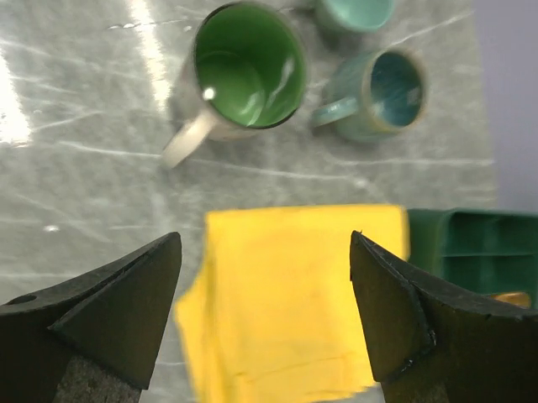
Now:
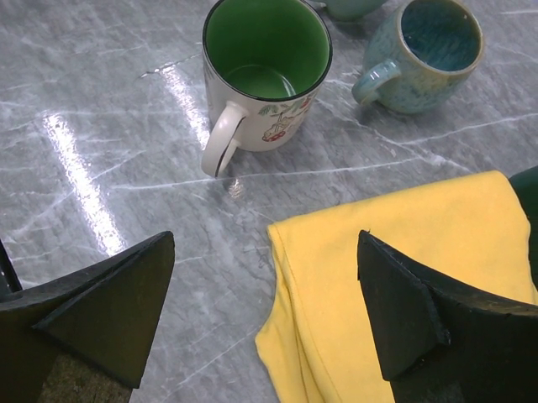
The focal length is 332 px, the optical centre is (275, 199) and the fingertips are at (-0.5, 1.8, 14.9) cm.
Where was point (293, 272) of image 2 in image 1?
[221, 256]
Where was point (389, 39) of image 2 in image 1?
[356, 80]
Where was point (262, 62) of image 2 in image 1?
[240, 54]
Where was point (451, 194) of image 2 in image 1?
[360, 217]
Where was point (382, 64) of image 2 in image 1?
[344, 101]
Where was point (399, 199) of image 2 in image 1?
[321, 214]
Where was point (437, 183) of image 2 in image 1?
[353, 205]
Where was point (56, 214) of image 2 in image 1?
out of view
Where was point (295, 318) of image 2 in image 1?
[214, 294]
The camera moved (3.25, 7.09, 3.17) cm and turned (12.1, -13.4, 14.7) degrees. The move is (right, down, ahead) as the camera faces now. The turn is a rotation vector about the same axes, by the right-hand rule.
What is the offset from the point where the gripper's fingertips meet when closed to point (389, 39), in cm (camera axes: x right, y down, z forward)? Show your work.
In image 1: (356, 80)
Lens distortion: small
With the camera's turn undone = (356, 80) rotated by (-12.1, 13.4, -14.7) degrees = (411, 122)
Parallax in y = 122 - 39 = 83 px
Pixels from centre = 122 - 199 = -77 px
Depth = (focal length · move down - pixels from centre · move ahead) / parallax = (332 · 7.09 - (-77) · 3.17) / 83 = (2353.88 - (-244.09)) / 83 = 2597.97 / 83 = 31.3 cm
Right of the camera ≈ 10.9 cm
Down from the camera ≈ -15.3 cm
From the fingertips = (right, down, depth) - fingertips = (10.9, -15.3, 31.3) - (-0.5, 1.8, 14.9) = (11.4, -17.1, 16.4) cm
Between the fingers? no
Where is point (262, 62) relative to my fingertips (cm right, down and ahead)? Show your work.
In image 1: (240, 54)
Lens distortion: small
With the camera's turn undone = (240, 54) rotated by (-12.1, 13.4, -14.7) degrees = (293, 135)
Parallax in y = 135 - 62 = 73 px
Pixels from centre = 135 - 199 = -64 px
Depth = (focal length · move down - pixels from centre · move ahead) / parallax = (332 · 7.09 - (-64) · 3.17) / 73 = (2353.88 - (-202.88)) / 73 = 2556.76 / 73 = 35.0 cm
Right of the camera ≈ -1.3 cm
Down from the camera ≈ -14.6 cm
From the fingertips = (right, down, depth) - fingertips = (-1.3, -14.6, 35.0) - (-0.5, 1.8, 14.9) = (-0.8, -16.4, 20.1) cm
Between the fingers? no
